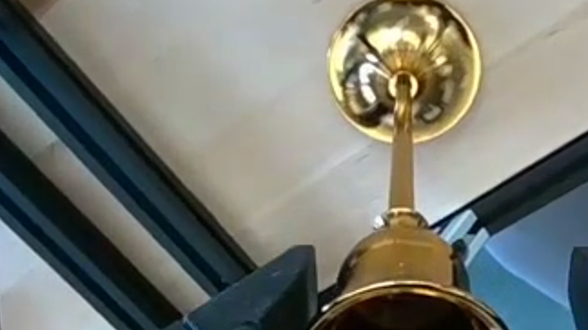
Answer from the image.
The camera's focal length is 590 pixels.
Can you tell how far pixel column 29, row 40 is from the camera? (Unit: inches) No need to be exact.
11in
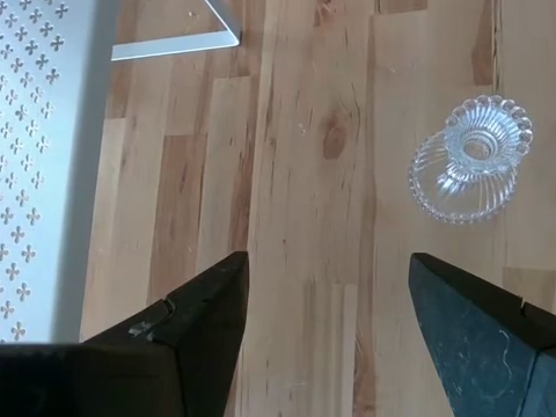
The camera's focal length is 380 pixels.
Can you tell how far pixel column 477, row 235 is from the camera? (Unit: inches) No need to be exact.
10in
